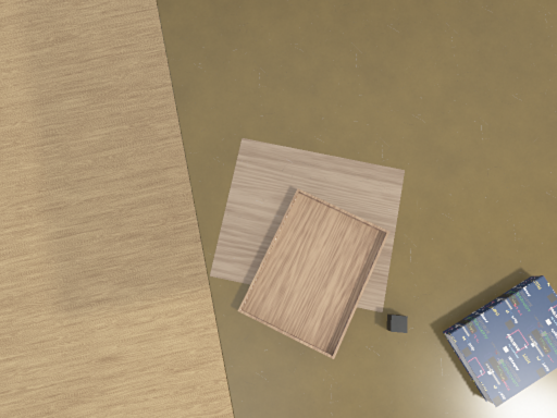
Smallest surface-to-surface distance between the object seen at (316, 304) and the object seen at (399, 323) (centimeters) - 5.4 cm
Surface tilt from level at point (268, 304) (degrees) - 0 degrees
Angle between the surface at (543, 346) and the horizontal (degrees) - 0 degrees
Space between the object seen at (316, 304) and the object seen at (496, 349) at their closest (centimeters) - 14.8 cm
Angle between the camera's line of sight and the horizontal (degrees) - 80 degrees
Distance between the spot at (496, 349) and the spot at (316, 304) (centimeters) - 29.3 cm
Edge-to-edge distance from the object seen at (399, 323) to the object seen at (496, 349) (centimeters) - 6.7 cm
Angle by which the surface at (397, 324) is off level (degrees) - 1 degree
